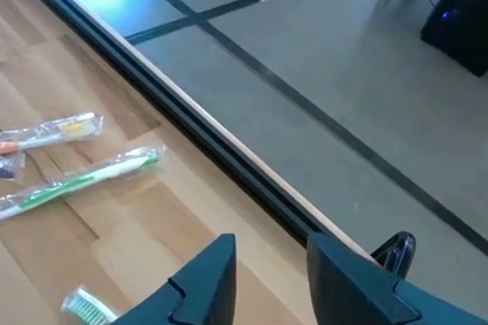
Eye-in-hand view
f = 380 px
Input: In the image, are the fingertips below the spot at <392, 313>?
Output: no
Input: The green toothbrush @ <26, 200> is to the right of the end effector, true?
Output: no
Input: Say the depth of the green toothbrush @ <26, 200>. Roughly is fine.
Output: 300 mm
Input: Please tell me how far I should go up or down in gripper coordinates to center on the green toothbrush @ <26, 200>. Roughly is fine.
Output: down by 59 mm
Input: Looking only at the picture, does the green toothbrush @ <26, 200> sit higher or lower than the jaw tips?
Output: higher
